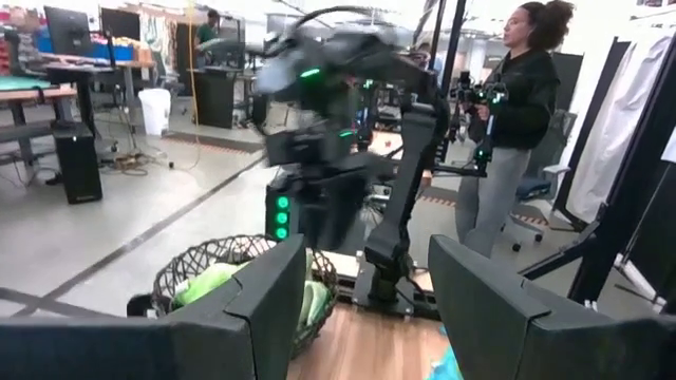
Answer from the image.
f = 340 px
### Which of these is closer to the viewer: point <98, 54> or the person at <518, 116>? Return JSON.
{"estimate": "person at <518, 116>"}

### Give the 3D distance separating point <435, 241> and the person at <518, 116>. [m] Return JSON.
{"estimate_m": 1.79}

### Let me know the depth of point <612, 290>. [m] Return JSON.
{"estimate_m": 2.56}

